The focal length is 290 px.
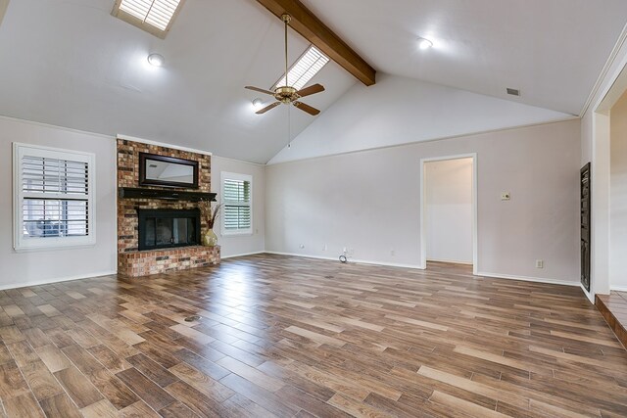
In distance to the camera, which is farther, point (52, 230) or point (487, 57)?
point (52, 230)

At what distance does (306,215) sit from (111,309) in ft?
15.8

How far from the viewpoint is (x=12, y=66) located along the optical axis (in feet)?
12.6

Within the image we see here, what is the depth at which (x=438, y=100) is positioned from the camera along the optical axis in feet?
18.6

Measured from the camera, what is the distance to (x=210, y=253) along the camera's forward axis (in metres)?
6.66

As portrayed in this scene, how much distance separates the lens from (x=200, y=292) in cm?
430

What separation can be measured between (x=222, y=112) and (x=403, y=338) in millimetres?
5291

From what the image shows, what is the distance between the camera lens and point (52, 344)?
102 inches

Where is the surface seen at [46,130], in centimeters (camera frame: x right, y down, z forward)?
(-440, -129, 484)

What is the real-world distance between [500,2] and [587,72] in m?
1.56

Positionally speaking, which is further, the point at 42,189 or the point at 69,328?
the point at 42,189

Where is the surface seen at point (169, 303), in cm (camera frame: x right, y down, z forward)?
(-183, 121, 374)

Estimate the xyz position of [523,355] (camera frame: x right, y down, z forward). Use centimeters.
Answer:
(167, 117, 234)

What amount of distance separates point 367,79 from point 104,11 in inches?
177

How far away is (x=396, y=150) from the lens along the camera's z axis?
620cm

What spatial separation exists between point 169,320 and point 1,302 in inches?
99.9

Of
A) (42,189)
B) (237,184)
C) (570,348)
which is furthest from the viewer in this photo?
(237,184)

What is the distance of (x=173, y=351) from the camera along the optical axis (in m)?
2.43

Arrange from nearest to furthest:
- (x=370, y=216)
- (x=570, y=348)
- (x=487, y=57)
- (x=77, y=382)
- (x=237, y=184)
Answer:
(x=77, y=382)
(x=570, y=348)
(x=487, y=57)
(x=370, y=216)
(x=237, y=184)

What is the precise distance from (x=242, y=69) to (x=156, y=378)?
4.83 metres

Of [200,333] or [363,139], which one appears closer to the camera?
[200,333]

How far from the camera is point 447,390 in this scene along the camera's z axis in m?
1.90

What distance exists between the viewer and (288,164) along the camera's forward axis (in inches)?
316
